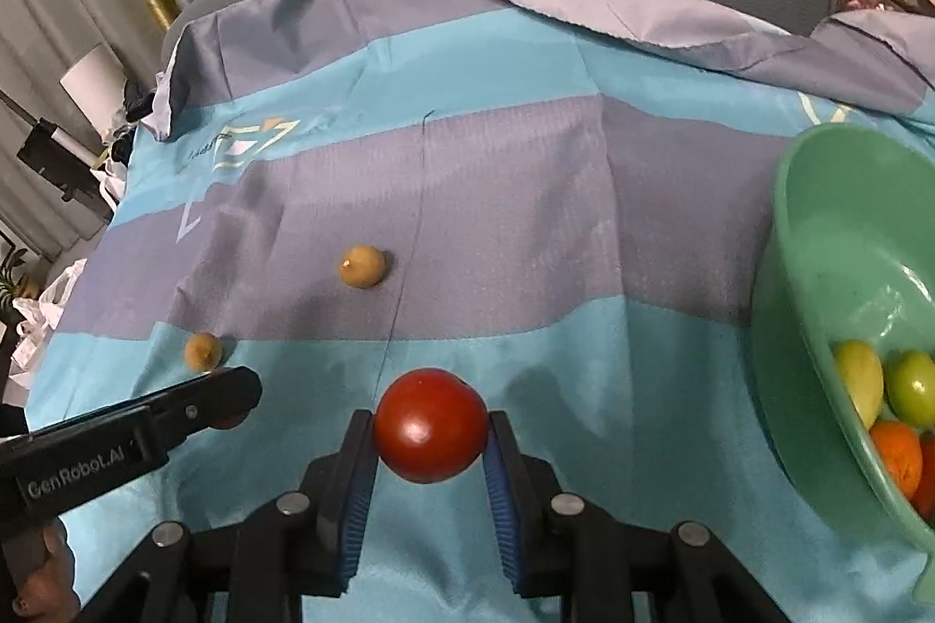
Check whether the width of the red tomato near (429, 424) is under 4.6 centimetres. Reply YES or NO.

YES.

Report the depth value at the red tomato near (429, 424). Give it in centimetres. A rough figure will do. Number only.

10

